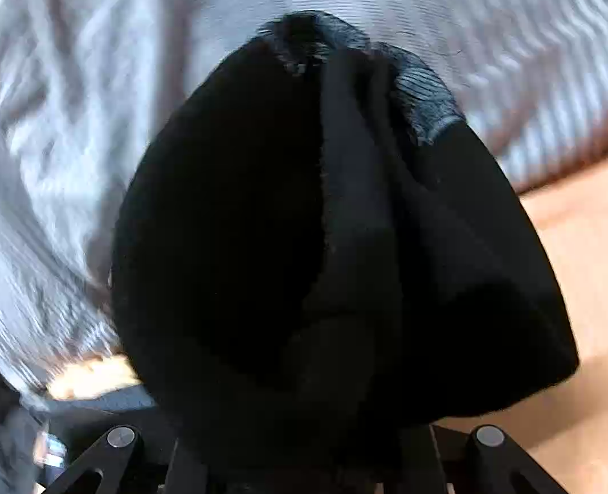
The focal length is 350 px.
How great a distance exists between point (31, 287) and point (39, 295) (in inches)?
0.68

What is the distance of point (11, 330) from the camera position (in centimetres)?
43.6

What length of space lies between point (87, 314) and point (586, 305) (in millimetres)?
508

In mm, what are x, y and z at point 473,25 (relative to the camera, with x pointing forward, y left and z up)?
(186, -118, 153)

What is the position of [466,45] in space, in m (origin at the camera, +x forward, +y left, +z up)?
(0.194, -0.113, 0.140)

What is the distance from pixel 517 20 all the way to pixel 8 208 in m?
0.539

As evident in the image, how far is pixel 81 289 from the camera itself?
34.6 cm

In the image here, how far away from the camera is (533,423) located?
15.8 centimetres

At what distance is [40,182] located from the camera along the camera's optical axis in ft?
0.935

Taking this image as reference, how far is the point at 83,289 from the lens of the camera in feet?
1.127

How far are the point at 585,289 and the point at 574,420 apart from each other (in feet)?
0.284

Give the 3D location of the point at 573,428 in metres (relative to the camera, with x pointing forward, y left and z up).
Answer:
(0.139, -0.160, -0.107)

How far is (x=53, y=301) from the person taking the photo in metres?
0.374

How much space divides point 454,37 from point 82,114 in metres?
0.301

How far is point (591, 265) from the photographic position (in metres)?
0.180

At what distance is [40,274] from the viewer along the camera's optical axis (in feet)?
1.152

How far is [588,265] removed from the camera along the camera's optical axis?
18.2 centimetres
